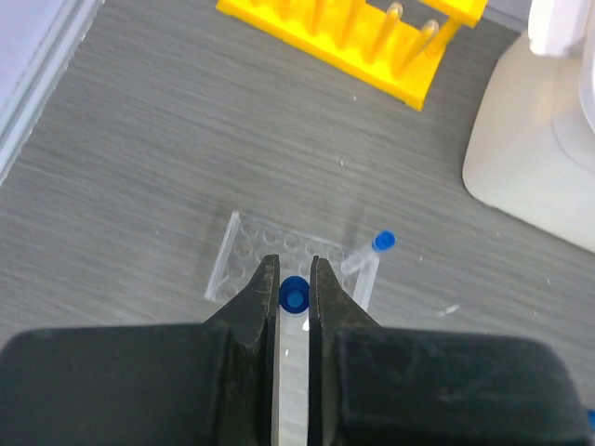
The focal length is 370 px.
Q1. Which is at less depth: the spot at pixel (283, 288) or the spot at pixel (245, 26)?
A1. The spot at pixel (283, 288)

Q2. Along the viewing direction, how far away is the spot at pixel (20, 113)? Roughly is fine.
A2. 0.34 m

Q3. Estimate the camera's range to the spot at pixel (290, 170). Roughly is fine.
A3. 0.35 m

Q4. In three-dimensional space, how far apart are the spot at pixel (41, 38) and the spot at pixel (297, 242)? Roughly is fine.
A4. 0.32 m

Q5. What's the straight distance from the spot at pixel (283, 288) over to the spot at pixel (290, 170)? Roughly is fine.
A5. 0.23 m

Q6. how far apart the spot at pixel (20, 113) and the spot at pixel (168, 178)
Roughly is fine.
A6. 0.15 m

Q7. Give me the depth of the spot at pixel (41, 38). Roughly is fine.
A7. 0.35 m

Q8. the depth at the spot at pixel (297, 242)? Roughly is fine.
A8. 0.34 m

